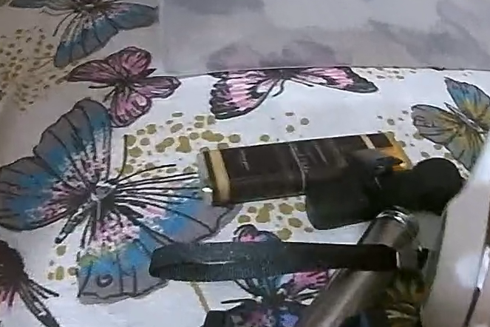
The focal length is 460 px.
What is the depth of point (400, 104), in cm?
20.9
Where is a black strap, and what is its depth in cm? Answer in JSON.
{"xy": [177, 262], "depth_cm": 13.5}
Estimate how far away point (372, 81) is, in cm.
21.6
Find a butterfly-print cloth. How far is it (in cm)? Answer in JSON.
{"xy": [37, 182], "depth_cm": 14.6}
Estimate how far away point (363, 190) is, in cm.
15.7
